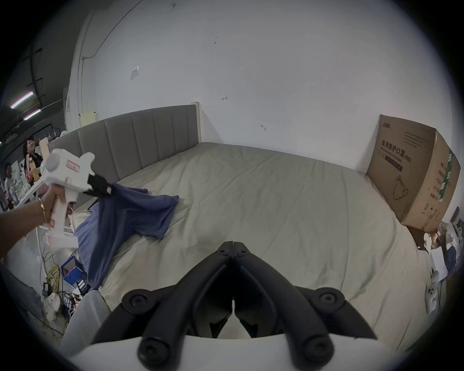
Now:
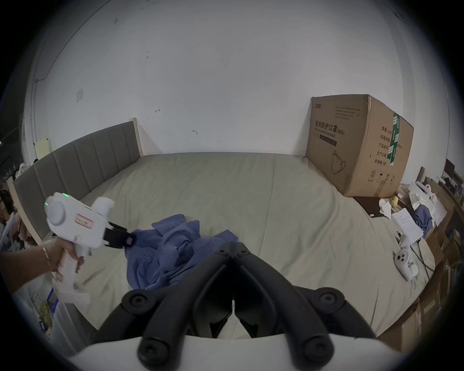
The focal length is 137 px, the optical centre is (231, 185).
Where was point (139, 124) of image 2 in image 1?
[201, 109]
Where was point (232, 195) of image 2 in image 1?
[314, 203]
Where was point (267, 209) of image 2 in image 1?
[347, 225]
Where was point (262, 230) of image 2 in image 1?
[346, 247]
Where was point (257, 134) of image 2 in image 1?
[326, 142]
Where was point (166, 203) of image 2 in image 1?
[244, 200]
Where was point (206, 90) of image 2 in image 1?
[280, 86]
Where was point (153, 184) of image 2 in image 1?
[222, 175]
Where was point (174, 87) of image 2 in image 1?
[245, 77]
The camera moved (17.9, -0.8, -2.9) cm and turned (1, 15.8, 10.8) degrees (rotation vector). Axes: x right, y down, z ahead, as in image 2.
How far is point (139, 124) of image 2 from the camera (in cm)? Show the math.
Match in image 1: (201, 109)
Lens distortion: too large to triangulate
Depth by eye ≈ 101.6 cm
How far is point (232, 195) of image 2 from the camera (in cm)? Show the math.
Match in image 1: (314, 203)
Lens distortion: too large to triangulate
Depth by eye ≈ 55.3 cm
